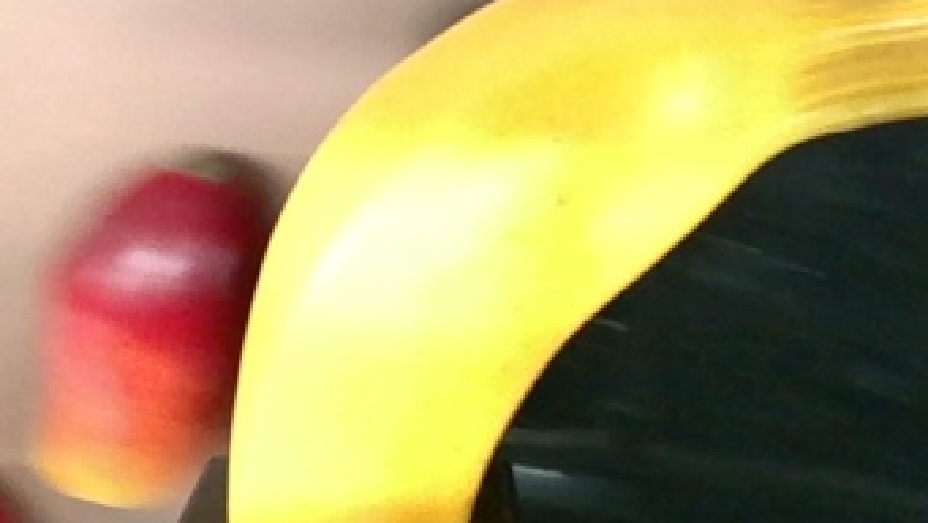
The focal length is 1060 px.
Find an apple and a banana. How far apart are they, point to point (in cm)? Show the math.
Apple: pixel (153, 281), depth ≈ 30.3 cm
Banana: pixel (545, 148), depth ≈ 11.5 cm
Gap across the image ≈ 10.1 cm
Depth gap = 30.3 - 11.5 = 18.8 cm
Total distance = sqrt(gap across the image^2 + depth gap^2) = sqrt(10.1^2 + 18.8^2) = 21.3 cm
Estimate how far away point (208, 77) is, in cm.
34.1
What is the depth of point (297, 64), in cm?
33.7
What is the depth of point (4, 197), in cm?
35.7
